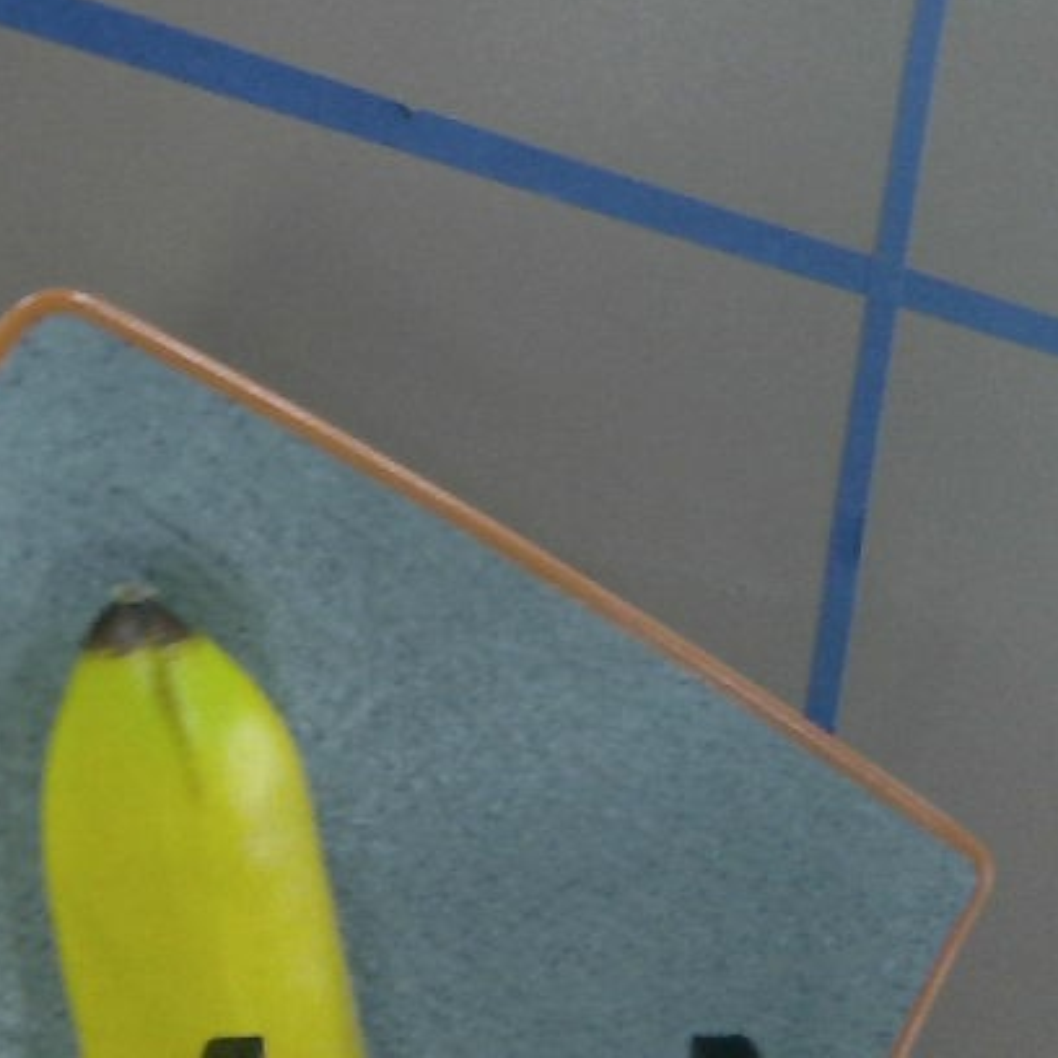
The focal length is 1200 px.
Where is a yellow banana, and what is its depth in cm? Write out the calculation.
Pixel: (182, 864)
Edge pixels: (46, 860), (311, 811)
Apparent size = √((311 − 46)² + (860 − 811)²) = 269 px
Actual size ≈ 4.0 cm
Depth = focal length × actual size ÷ apparent size = 1200 × 4.0 ÷ 269 = 17.8 cm
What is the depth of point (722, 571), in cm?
28.4
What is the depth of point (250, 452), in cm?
18.1
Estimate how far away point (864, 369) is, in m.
0.301
